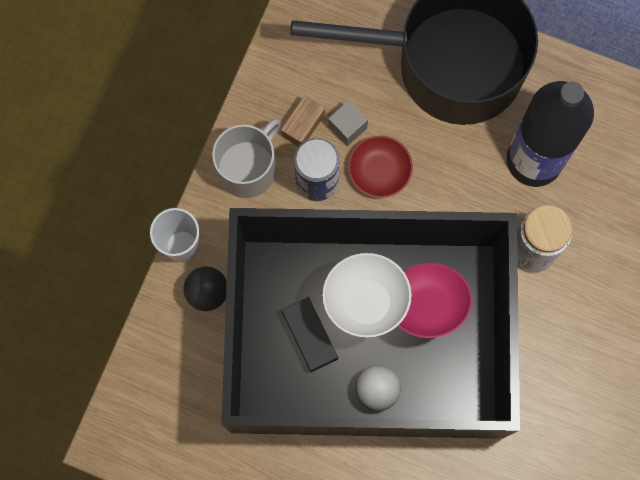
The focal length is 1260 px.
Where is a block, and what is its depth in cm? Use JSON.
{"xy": [303, 121], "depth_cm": 192.7}
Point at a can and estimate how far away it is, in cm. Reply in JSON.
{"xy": [316, 169], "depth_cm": 182.0}
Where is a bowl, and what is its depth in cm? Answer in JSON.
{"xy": [367, 295], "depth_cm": 180.7}
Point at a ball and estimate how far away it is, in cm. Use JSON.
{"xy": [378, 388], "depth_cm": 180.3}
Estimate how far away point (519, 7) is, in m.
1.901
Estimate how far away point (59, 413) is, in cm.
280.0
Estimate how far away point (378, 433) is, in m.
1.799
